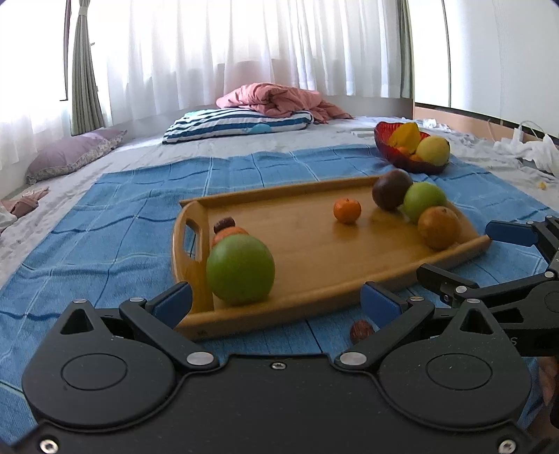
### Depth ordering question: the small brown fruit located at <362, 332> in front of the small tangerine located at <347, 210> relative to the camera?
yes

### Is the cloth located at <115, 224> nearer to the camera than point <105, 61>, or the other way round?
The nearer one is the cloth located at <115, 224>.

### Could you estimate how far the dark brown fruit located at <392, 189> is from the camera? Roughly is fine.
That's 34 centimeters.

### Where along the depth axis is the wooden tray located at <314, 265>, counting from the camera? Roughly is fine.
Estimated at 27 centimeters.

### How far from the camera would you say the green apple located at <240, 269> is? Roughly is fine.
Around 19 centimeters.

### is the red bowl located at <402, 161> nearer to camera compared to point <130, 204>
no

